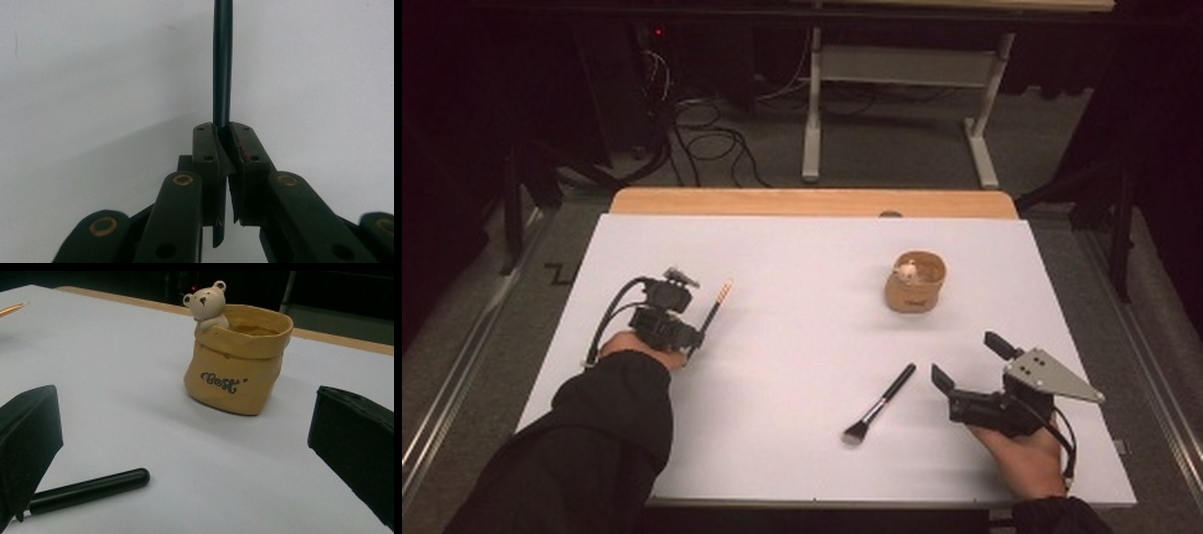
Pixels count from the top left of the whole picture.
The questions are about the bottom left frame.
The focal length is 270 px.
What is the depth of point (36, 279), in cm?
133.3
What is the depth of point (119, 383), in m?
0.284
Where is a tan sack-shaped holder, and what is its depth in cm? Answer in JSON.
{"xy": [236, 358], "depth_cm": 20.7}
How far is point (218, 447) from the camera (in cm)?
20.7
